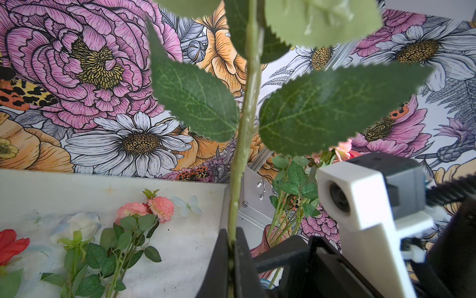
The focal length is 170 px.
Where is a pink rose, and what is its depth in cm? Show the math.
Pixel: (161, 205)
Edge pixels: (154, 198), (170, 218)
Size in pixels = √((170 - 154)² + (218 - 198)²) = 26 px
Real size ≈ 6.9 cm
Distance from the camera = focal length · real size / size in pixels = 170 · 6.9 / 26 = 45.1 cm
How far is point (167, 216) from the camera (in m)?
0.456
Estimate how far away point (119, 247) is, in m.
0.377
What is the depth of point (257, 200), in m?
0.612
